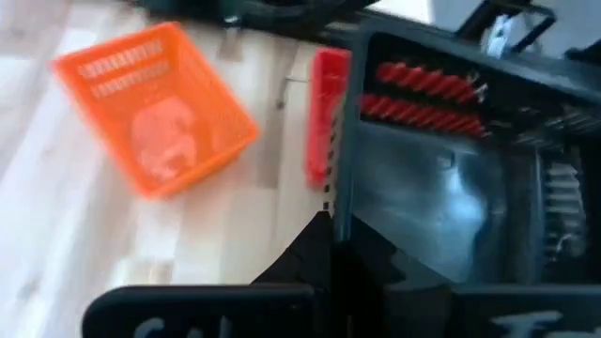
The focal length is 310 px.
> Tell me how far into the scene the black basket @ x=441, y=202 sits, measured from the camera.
The camera is 162 millimeters from the black basket @ x=441, y=202.
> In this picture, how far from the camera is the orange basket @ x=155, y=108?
322 millimeters, roughly.
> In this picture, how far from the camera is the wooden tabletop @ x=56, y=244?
It's 256 millimeters away.
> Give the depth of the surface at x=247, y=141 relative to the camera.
Depth: 273 millimeters.
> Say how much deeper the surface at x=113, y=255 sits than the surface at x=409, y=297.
216 millimeters more distance.
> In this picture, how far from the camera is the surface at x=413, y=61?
Around 123 millimeters.
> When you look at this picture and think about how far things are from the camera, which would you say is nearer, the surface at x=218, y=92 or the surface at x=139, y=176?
The surface at x=139, y=176 is the nearer one.
